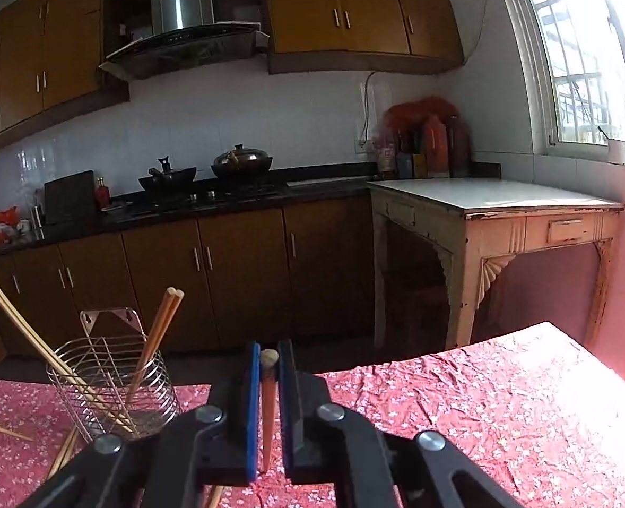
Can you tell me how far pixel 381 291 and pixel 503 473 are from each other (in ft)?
3.996

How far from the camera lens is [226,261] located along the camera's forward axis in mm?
1406

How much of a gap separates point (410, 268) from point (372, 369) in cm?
90.6

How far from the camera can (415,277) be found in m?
1.205

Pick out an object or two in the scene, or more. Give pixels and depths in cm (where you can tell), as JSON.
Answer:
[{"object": "old side table", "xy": [493, 206], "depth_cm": 65.6}, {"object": "wire utensil basket", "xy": [113, 386]}]

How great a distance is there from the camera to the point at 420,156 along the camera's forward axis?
174.3 centimetres

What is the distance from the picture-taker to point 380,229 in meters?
1.377

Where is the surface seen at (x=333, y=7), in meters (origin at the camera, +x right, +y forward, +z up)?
(0.157, 1.328, 1.264)

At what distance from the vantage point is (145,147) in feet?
5.564

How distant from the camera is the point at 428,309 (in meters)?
1.167

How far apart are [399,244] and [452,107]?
1.014 metres

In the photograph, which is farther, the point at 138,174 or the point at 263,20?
the point at 138,174

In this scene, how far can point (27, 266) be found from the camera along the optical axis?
4.018 feet

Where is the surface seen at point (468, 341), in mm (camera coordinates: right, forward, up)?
(413, 760, -219)

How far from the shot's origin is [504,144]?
140.6 cm

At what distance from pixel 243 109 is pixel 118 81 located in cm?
77.0

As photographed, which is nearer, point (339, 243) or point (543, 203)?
point (543, 203)

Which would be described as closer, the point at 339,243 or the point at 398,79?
the point at 339,243
